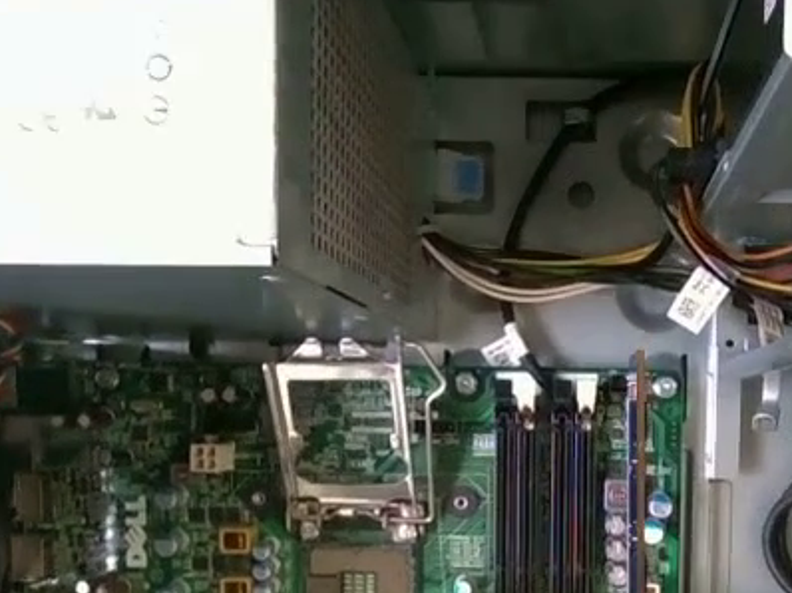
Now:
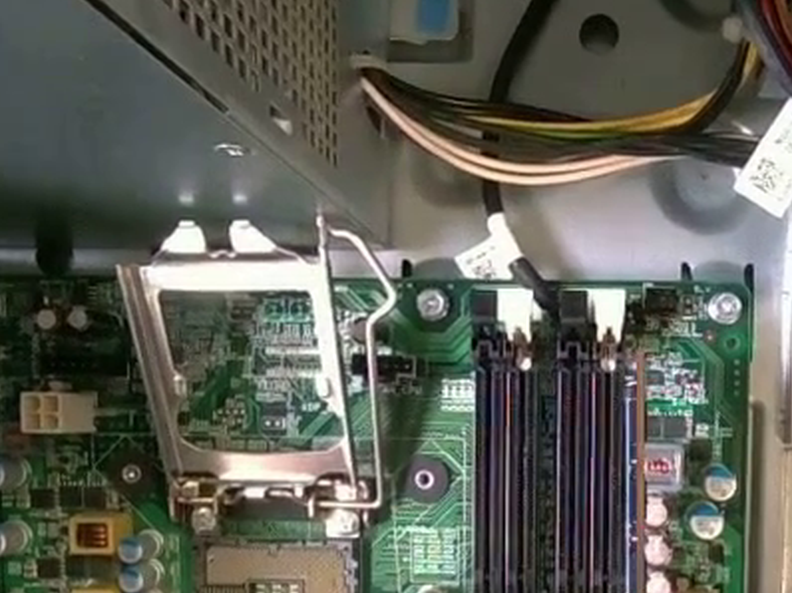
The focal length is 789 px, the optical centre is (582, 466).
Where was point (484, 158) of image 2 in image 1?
[501, 286]
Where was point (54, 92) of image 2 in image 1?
[280, 306]
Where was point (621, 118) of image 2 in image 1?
[594, 257]
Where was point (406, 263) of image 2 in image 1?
[447, 352]
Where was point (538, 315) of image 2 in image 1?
[538, 391]
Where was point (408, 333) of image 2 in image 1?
[451, 403]
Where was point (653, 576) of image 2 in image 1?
[616, 568]
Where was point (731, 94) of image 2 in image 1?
[668, 245]
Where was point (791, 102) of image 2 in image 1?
[700, 268]
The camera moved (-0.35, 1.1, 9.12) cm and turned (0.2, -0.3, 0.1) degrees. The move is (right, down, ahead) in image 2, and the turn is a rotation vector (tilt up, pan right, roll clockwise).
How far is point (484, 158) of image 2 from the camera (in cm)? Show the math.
Match in image 1: (501, 286)
Lens distortion: small
Without the rotation = (501, 286) rotated by (-0.2, 0.3, -0.1) degrees = (505, 289)
Disparity in y = 289 - 158 = 131 px
Pixels from centre = 289 - 466 = -177 px
Depth = (focal length × move down - pixels from centre × move ahead) / disparity = (789 × 1.1 - (-177) × 9.12) / 131 = (867.9 - (-1614.24)) / 131 = 2482.14 / 131 = 18.9 cm
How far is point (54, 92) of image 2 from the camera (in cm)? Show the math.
Match in image 1: (280, 306)
Lens distortion: too large to triangulate
Depth by eye ≈ 10.4 cm
